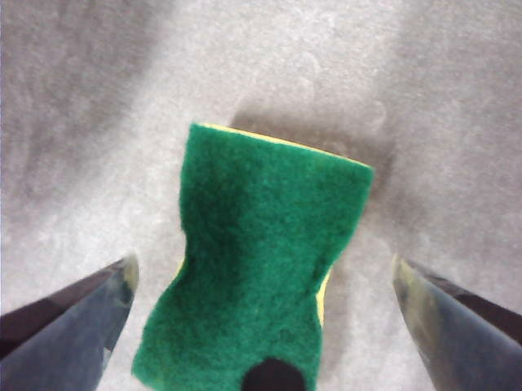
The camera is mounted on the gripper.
Question: The gripper tips — how far from the cloth located at (x=254, y=270)?
Answer: 0.7 cm.

